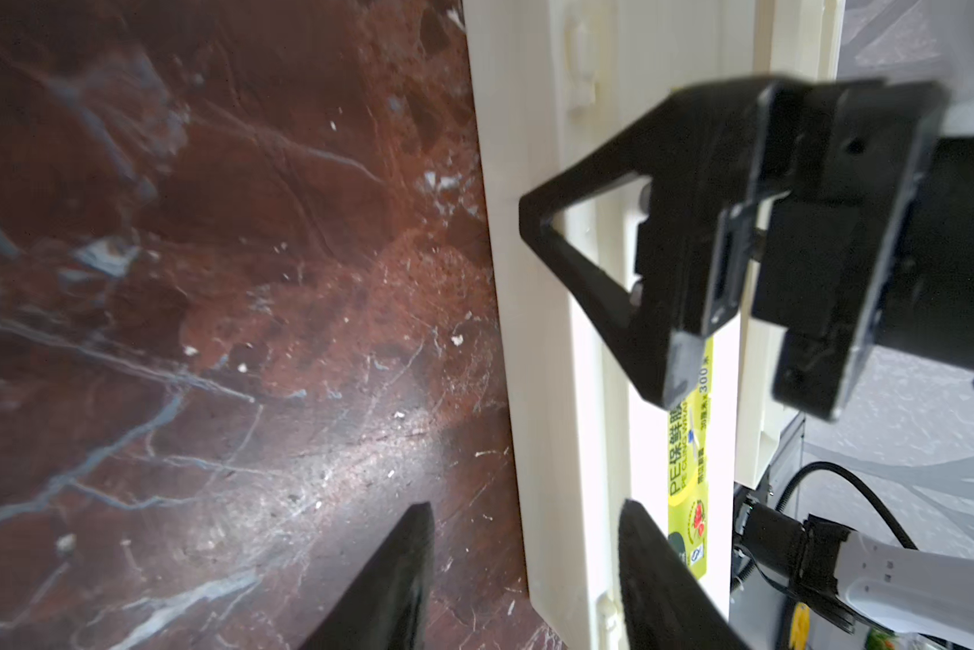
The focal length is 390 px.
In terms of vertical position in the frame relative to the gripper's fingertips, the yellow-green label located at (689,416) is further up.
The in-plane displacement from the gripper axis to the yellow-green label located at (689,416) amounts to 7.5 centimeters right and 3.4 centimeters down.
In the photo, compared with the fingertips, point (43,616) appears lower.
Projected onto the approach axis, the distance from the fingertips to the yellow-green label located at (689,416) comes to 7.2 centimeters.
